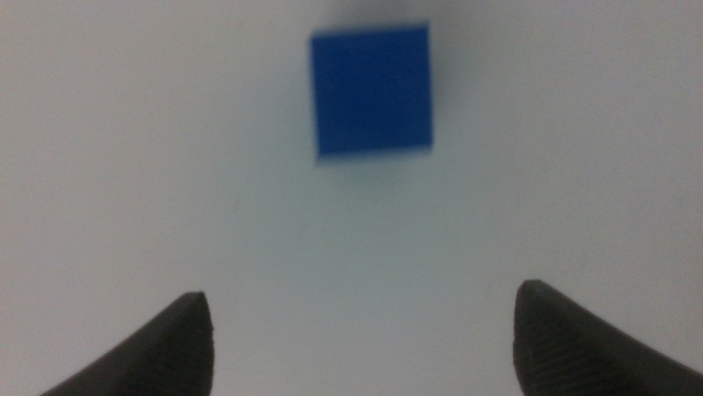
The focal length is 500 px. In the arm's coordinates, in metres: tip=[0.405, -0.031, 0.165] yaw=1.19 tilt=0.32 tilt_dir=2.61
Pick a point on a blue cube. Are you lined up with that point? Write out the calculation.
Blue cube: pixel (369, 90)
Going straight down, the gripper lands at: (350, 236)
Gap right in the image ≈ 0.008 m
Gap up in the image ≈ 0.066 m
Image right, in the arm's axes = (cos(yaw), sin(yaw)) = (cos(1.19), sin(1.19)) = (0.372, 0.928)
Image up, in the arm's axes = (-sin(yaw), cos(yaw)) = (-0.928, 0.372)
Move = gap right × image right + gap up × image up = 0.008 × (0.372, 0.928) + 0.066 × (-0.928, 0.372) = (-0.058, 0.032) m
New position = tip + move = (0.405, -0.031) + (-0.058, 0.032) = (0.347, 0.001) m
Length of the move = √((-0.058)² + 0.032²) = 0.066 m
Lined up (within 0.02 m)? 0.066 ≥ 0.02, so no
